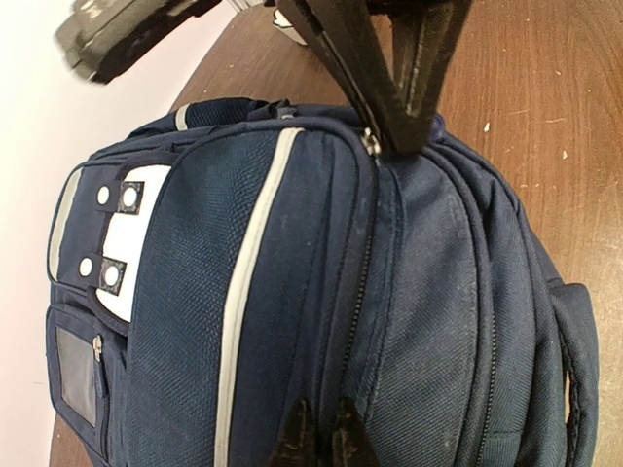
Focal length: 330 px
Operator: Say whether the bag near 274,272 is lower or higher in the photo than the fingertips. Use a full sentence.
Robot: The bag near 274,272 is higher in the photo.
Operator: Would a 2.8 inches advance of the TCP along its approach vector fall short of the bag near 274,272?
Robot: no
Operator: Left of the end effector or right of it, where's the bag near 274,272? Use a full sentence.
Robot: The bag near 274,272 lies to the gripper's left.
